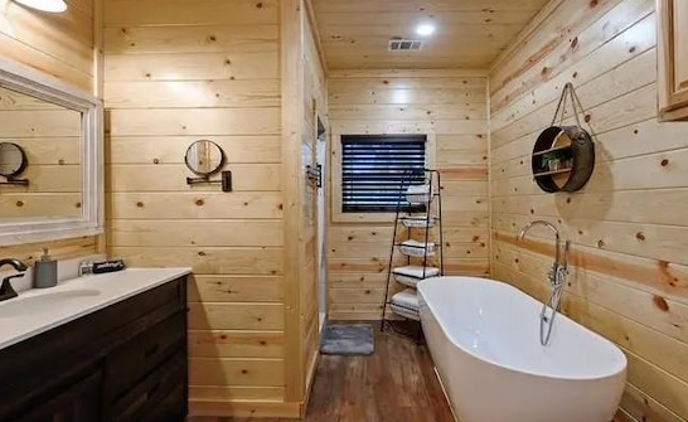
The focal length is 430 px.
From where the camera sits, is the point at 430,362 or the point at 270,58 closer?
the point at 270,58

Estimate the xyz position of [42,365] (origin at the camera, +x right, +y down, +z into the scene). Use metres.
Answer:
(-1.00, 0.51, 1.48)

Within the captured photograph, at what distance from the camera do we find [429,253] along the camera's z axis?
405 centimetres

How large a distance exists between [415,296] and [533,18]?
2.54 meters

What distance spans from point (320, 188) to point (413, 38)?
1607 millimetres

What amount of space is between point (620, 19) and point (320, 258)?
9.76 feet

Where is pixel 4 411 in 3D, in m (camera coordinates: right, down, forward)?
(-1.02, 0.60, 1.35)

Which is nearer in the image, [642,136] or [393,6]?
[642,136]

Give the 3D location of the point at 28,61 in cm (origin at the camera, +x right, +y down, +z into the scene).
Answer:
(-150, -72, 209)

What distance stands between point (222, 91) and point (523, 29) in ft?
7.87

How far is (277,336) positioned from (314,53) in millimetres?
2197

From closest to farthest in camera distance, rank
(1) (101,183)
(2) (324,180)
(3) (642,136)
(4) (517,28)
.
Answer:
1. (3) (642,136)
2. (1) (101,183)
3. (4) (517,28)
4. (2) (324,180)

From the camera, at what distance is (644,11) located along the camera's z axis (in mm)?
1940

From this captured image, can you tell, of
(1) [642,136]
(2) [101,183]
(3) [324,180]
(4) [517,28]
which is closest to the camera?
(1) [642,136]

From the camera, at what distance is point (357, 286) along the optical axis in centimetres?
441

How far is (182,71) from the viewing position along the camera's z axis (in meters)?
2.61

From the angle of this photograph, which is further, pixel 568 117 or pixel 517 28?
pixel 517 28

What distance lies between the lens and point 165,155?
103 inches

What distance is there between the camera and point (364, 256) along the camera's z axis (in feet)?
14.4

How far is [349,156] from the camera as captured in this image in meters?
4.46

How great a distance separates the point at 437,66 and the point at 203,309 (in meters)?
3.14

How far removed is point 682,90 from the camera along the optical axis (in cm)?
127

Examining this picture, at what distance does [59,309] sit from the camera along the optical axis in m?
1.69
